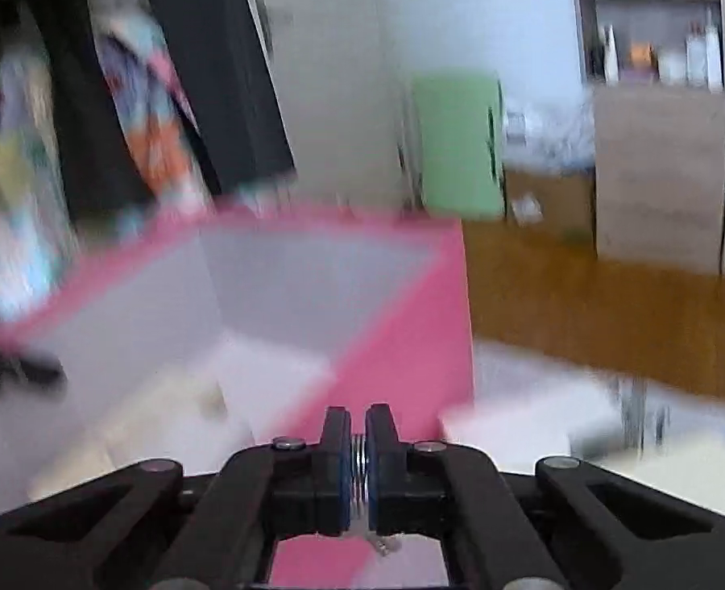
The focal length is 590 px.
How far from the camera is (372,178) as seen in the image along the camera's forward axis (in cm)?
238.9

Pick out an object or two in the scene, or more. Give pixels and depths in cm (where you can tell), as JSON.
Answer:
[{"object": "keys", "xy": [361, 482]}, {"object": "pink box", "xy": [404, 309], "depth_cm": 25.9}, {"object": "cream block", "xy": [685, 469], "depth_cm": 24.3}, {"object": "white charger", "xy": [513, 425], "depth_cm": 29.0}]

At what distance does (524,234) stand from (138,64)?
5.333ft

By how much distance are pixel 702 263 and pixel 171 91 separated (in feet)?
5.592

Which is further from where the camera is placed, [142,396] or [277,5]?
[277,5]

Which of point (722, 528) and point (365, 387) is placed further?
point (365, 387)

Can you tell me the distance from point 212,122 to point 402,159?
1607 mm

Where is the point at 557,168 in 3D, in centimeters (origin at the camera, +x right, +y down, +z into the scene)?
(70.7, -45.8, 207.6)

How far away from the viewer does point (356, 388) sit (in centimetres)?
23.1

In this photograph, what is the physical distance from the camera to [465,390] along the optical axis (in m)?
0.341

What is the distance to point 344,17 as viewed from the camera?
207.7 cm

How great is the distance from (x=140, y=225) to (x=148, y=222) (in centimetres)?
2.0

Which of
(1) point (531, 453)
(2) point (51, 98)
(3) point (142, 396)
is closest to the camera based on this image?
(1) point (531, 453)

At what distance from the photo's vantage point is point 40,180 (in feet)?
2.827

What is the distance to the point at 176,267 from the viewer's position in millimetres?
404

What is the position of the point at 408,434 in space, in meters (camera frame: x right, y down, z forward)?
(0.022, 0.066, 0.280)

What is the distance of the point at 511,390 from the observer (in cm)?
35.3

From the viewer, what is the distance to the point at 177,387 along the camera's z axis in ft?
1.243
